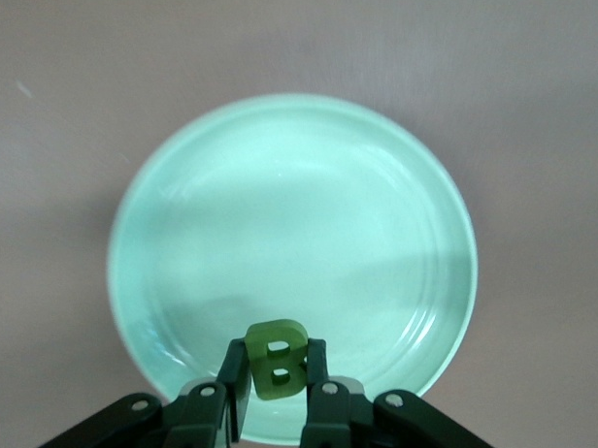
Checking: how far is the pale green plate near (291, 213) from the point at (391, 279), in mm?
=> 73
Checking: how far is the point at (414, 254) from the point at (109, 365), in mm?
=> 205
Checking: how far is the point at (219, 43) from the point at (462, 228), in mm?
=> 169
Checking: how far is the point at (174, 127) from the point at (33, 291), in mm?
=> 135
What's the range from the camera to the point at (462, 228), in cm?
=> 21.0
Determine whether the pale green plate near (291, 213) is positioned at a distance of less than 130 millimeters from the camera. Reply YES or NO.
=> NO
